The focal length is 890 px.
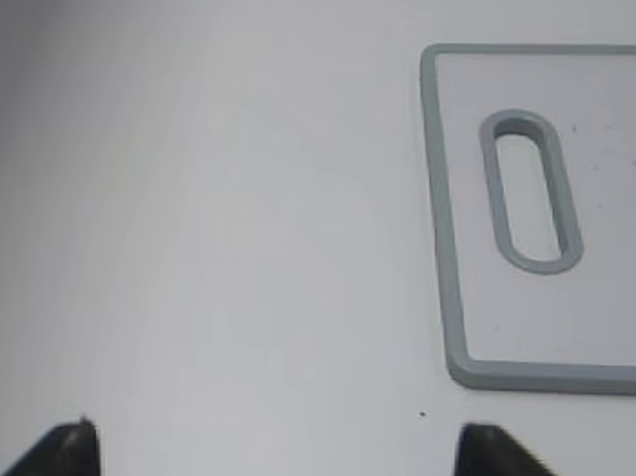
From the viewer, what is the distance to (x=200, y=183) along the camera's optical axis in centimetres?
46.5

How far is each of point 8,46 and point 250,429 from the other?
1.001 feet

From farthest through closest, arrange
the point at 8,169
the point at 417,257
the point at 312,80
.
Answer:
1. the point at 312,80
2. the point at 8,169
3. the point at 417,257

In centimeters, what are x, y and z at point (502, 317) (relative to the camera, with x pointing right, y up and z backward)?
(8.3, -3.6, -40.8)

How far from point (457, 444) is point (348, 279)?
0.311ft

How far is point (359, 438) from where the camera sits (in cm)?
37.1

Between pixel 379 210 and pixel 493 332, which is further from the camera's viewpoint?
pixel 379 210

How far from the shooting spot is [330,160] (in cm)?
47.8

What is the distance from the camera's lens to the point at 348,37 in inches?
21.57

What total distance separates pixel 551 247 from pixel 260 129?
0.167 meters

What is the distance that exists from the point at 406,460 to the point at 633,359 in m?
0.111

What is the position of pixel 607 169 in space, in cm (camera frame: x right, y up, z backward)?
(14.8, 3.5, -47.0)

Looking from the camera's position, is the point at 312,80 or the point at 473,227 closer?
the point at 473,227

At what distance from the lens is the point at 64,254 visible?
432 millimetres

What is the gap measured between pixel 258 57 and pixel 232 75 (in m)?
0.022

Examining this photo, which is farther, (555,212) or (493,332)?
(555,212)

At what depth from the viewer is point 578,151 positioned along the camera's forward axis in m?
0.477

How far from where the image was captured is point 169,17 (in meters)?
0.559

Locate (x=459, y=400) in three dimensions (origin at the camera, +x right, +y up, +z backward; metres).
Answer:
(0.060, -0.070, -0.385)

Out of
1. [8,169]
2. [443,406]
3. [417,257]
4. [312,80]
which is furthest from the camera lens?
[312,80]

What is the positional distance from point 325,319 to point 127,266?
100mm

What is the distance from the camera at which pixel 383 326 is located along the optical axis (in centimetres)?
40.9

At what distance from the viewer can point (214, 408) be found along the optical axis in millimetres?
378
